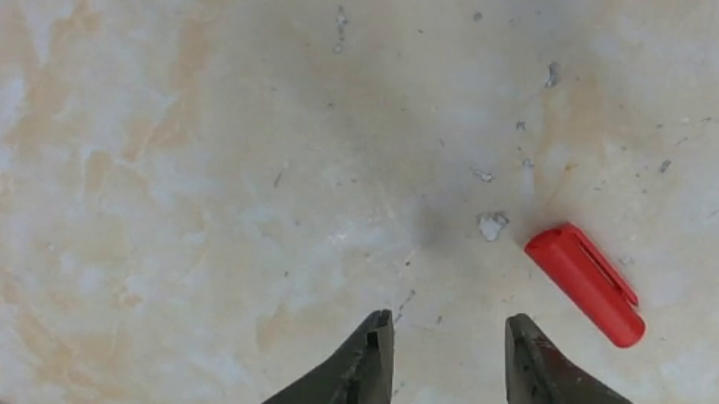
Along the direction of approach, how far does the red cap @ column 566, row 254 lie ahead of the tips, in cm?
1.8 centimeters.
left or right of the gripper, the red cap @ column 566, row 254?
Right.
